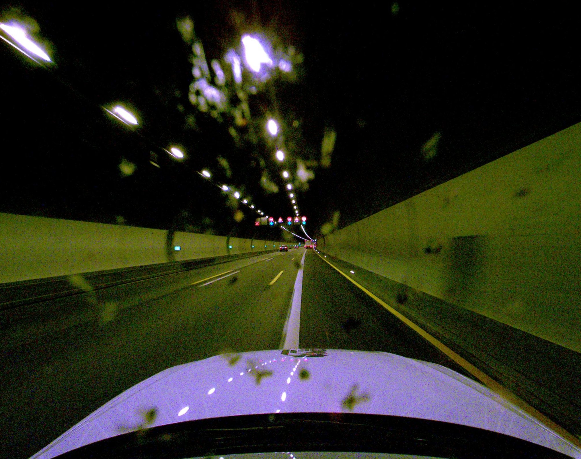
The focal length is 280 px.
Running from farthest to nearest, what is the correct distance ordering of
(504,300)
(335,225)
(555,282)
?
(335,225) > (504,300) > (555,282)

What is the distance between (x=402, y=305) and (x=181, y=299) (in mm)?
5897

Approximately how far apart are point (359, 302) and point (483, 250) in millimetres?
3058

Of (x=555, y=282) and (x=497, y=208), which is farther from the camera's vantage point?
(x=497, y=208)

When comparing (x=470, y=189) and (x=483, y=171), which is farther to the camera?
(x=470, y=189)

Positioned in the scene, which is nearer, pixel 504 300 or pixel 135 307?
pixel 504 300

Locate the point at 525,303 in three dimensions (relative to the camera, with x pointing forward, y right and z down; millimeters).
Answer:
(4325, 3818, 1186)

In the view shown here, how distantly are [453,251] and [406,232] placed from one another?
3.40 m

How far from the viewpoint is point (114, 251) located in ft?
63.8

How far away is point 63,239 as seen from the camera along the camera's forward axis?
15.5m

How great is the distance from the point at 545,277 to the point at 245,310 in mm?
5530

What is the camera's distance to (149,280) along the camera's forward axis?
1238cm

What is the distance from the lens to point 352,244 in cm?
2197

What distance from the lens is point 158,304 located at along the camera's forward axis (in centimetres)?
712

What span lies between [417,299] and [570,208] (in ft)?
12.6

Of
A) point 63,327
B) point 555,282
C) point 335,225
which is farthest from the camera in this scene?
point 335,225

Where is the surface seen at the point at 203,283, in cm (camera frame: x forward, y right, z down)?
(1102, -341, 213)

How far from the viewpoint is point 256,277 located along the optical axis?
13.3 metres

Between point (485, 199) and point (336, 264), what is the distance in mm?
15402

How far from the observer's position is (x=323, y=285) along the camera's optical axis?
1034 cm

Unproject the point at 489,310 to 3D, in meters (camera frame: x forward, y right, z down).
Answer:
(5.03, 3.77, 1.50)

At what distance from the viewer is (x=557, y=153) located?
3.90m

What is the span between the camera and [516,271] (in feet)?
15.2
